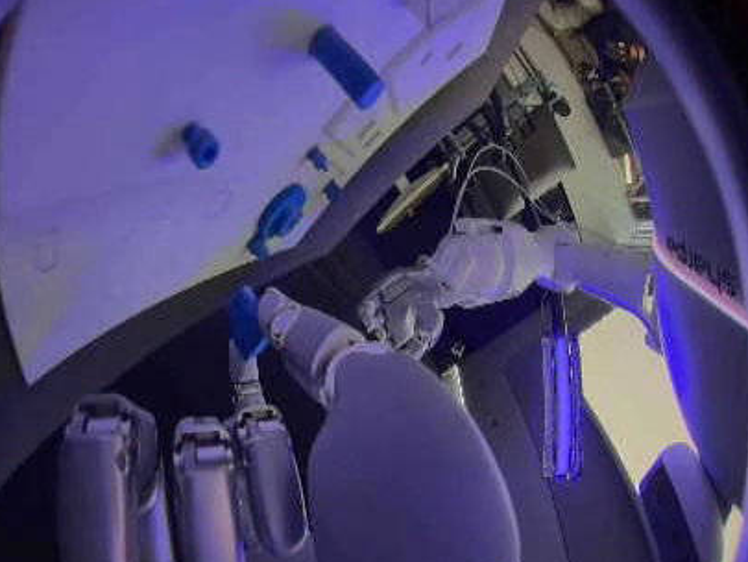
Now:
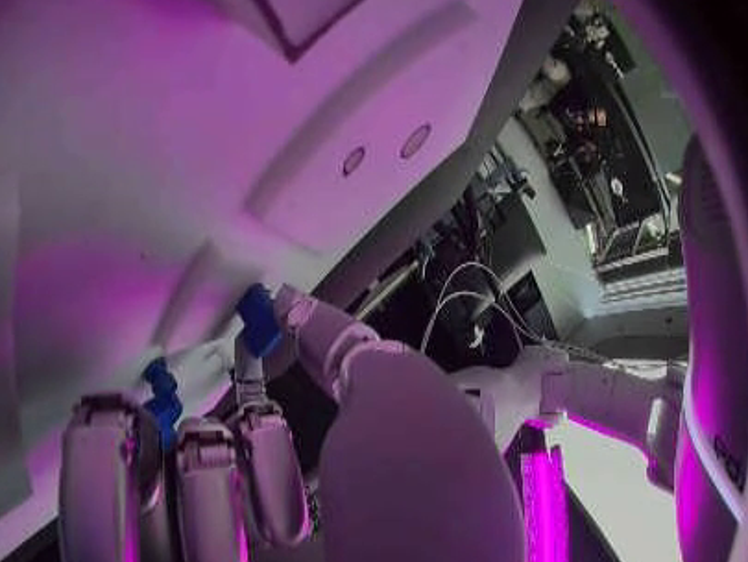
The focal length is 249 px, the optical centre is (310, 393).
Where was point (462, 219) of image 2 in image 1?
[491, 119]
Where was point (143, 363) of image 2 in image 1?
[313, 141]
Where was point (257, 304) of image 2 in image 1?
moved
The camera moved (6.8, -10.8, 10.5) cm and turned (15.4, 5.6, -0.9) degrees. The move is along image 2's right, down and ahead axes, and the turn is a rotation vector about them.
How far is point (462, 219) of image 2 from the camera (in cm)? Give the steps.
Same point in image 1: (491, 119)
Lens distortion: too large to triangulate
Depth by eye ≈ 52.3 cm
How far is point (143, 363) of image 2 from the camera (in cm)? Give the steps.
Same point in image 1: (313, 141)
Lens distortion: too large to triangulate
Depth by eye ≈ 10.6 cm
